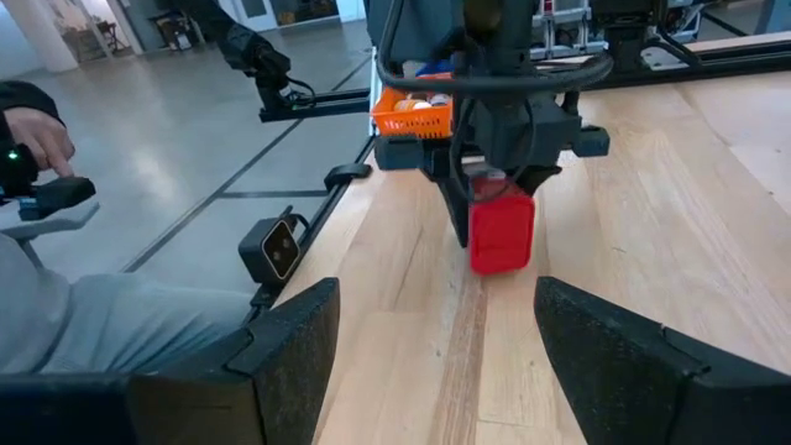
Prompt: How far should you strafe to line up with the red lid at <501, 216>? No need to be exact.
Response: right: 7 cm

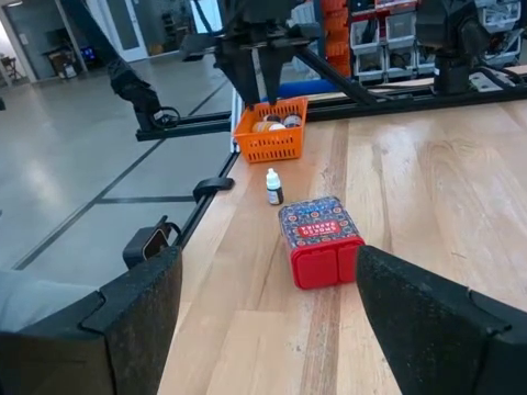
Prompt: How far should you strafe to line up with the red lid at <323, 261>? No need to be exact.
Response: right: 7 cm

